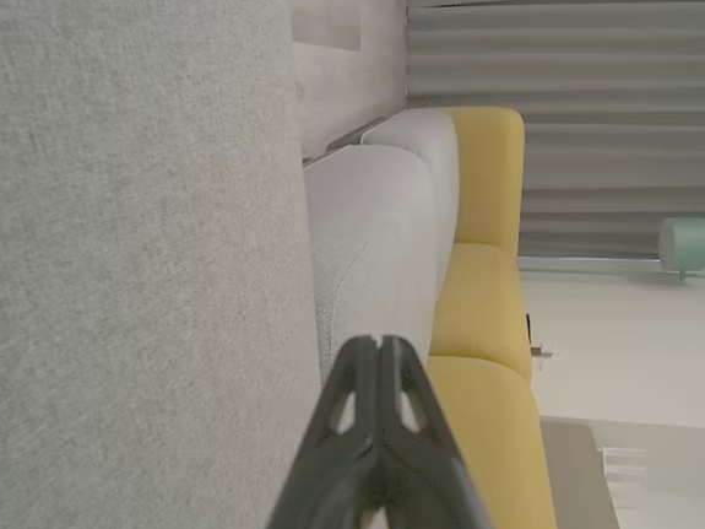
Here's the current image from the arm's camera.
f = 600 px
Relative to the camera, point (619,32) sits at a depth of 10.5ft.
The camera is separated from point (701,127) by 10.7ft.
Along the camera's viewing axis, point (451,127) is 8.5ft out.
For point (579,255) versus point (462,177), the deeper object is point (579,255).
Point (586,33) is at a depth of 10.7ft.
